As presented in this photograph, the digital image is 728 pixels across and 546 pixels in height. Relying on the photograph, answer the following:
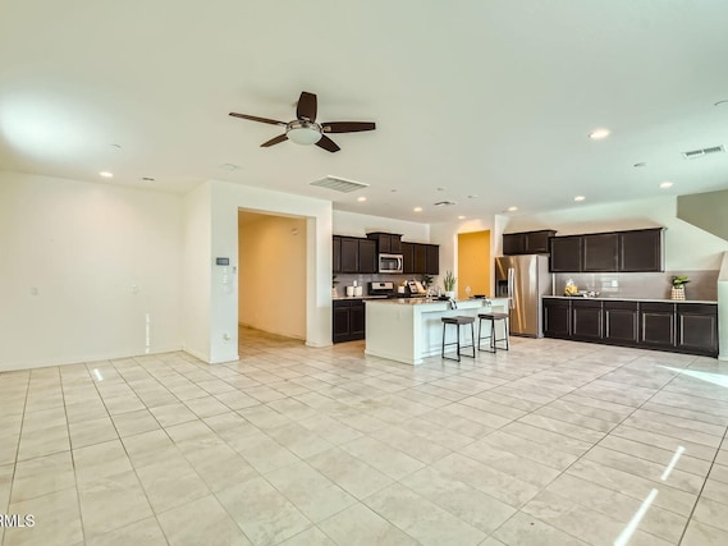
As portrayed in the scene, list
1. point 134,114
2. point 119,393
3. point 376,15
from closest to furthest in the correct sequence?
1. point 376,15
2. point 134,114
3. point 119,393

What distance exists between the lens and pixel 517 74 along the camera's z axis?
2.78 metres

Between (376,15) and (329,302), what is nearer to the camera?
(376,15)

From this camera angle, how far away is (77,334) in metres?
5.58

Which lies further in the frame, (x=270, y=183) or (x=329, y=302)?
(x=329, y=302)

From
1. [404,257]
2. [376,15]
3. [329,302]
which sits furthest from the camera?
[404,257]

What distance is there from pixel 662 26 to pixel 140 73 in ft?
11.5

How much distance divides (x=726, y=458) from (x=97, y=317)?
7579mm

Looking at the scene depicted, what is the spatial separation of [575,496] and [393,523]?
1160 millimetres

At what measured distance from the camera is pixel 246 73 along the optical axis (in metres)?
2.70

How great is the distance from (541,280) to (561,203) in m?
1.67

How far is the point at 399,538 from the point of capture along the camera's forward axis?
1878 millimetres

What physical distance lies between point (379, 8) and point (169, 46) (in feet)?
4.60

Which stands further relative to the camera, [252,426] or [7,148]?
[7,148]

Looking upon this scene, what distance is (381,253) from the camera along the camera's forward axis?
8.62m

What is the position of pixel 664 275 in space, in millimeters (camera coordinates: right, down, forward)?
(5672, 47, 7185)

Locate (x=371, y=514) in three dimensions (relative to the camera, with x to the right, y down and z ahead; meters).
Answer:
(0.04, 1.36, 2.07)

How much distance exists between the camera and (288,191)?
6329mm

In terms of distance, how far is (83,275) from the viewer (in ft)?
18.5

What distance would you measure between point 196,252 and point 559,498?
5.74 metres

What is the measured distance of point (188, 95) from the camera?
3016 millimetres

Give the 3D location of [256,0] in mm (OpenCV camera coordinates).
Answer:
(-595, -1500, 2002)

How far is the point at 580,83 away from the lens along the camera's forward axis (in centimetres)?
293
